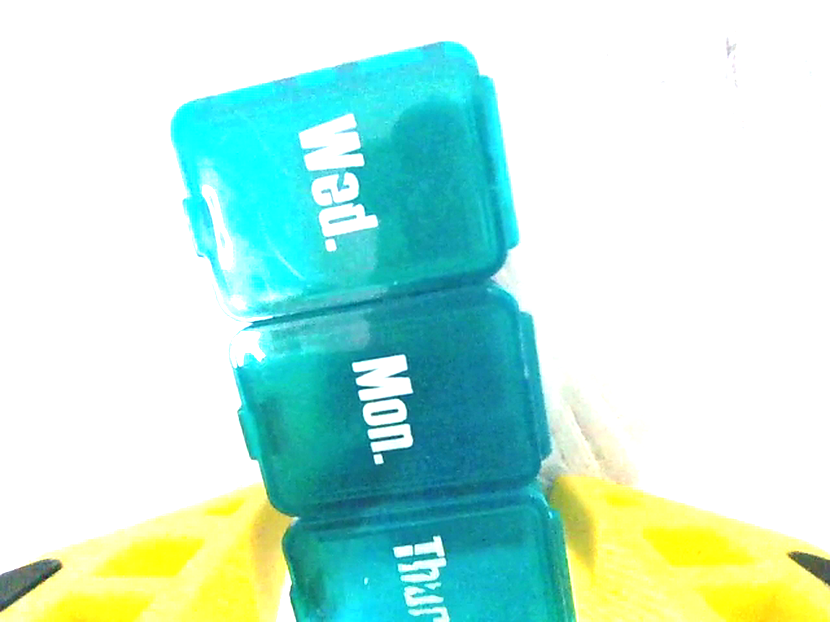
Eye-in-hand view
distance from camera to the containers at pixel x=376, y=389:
7.4 cm.
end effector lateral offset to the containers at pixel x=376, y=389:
Left 0.7 cm.
